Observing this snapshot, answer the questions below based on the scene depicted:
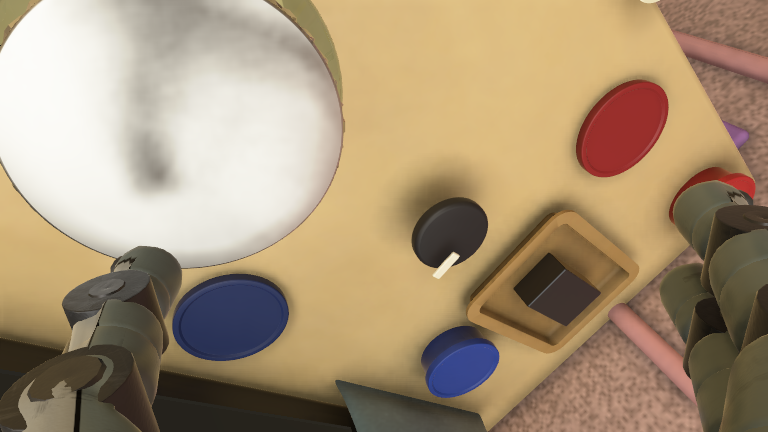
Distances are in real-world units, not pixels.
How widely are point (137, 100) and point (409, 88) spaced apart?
0.833ft

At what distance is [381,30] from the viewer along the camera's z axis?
1.085 ft

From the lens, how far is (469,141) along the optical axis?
0.41 metres

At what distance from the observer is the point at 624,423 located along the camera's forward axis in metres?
0.61

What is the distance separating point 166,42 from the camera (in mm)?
130

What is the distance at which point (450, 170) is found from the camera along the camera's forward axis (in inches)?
16.61

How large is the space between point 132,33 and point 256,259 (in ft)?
0.96

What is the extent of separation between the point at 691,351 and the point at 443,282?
15.94 inches

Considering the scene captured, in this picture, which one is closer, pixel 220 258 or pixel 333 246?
pixel 220 258

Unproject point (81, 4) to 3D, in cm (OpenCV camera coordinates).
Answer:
(-7.7, -5.4, 11.9)

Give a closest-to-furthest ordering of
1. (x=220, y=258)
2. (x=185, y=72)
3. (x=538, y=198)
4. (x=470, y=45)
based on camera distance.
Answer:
(x=185, y=72), (x=220, y=258), (x=470, y=45), (x=538, y=198)

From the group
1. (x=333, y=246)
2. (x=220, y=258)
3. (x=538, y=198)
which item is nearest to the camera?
(x=220, y=258)

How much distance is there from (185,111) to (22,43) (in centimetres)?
4.1

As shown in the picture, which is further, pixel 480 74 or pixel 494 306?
pixel 494 306

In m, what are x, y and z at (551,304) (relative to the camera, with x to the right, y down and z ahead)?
(0.192, 0.101, 0.534)

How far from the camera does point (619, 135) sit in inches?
18.02

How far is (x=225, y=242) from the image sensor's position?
0.564 feet

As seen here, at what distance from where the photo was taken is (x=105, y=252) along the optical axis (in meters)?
0.16

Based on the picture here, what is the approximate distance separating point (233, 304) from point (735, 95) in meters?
0.73

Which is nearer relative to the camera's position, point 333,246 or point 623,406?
point 333,246

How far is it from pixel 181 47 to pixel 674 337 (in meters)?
0.67

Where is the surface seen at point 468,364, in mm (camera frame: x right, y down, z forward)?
(100, 175, 549)

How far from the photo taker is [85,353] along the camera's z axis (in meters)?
0.09
